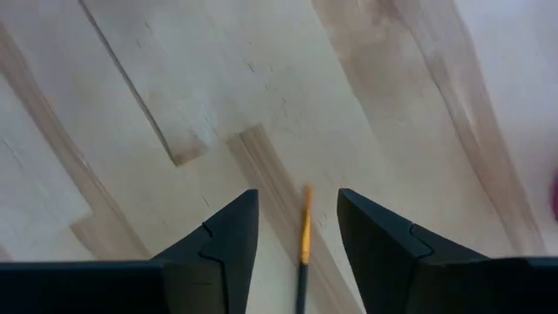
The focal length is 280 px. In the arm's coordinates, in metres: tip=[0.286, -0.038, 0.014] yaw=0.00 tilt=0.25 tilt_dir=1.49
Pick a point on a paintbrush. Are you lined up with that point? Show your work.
Paintbrush: at (304, 237)
Spot straight below the gripper: (299, 188)
Gap right in the image ~ 0.003 m
Gap up in the image ~ -0.024 m
Image right, in the arm's axes = (cos(yaw), sin(yaw)) = (cos(0.00), sin(0.00)) = (1.000, 0.000)
Image up, in the arm's axes = (-sin(yaw), cos(yaw)) = (0.000, 1.000)
Move = gap right * image right + gap up * image up = 0.003 * (1.000, 0.000) + (-0.024) * (0.000, 1.000) = (0.003, -0.024) m
Goal = tip + move = (0.286, -0.038) + (0.003, -0.024) = (0.289, -0.062) m
Distance to move = sqrt(0.003**2 + (-0.024)**2) = 0.024 m
Lined up (within 0.02 m)? 0.024 >= 0.02, so no
